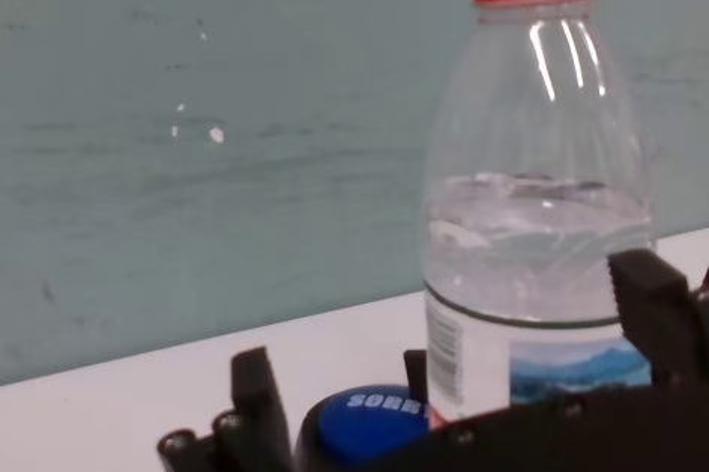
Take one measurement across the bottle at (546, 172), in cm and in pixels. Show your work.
Actual size ≈ 5.9 cm
Edges: (426, 178), (645, 168)
Size in pixels = √((645 - 426)² + (178 - 168)²) = 219 px
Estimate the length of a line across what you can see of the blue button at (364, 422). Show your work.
Actual size ≈ 4.4 cm
Edges: (319, 440), (419, 401)
Size in pixels = √((419 - 319)² + (440 - 401)²) = 107 px
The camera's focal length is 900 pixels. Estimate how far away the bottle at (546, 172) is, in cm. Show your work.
Depth = focal length · actual size / size in pixels = 900 · 5.9 / 219 = 24.2 cm
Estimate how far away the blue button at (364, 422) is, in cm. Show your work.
Depth = focal length · actual size / size in pixels = 900 · 4.4 / 107 = 37.0 cm
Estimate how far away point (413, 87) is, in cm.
57.9
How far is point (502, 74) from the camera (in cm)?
24.5
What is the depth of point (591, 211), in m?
0.237
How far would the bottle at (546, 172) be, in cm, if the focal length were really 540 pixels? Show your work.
Depth = focal length · actual size / size in pixels = 540 · 5.9 / 219 = 14.5 cm
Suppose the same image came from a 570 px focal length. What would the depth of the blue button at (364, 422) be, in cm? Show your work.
Depth = focal length · actual size / size in pixels = 570 · 4.4 / 107 = 23.4 cm
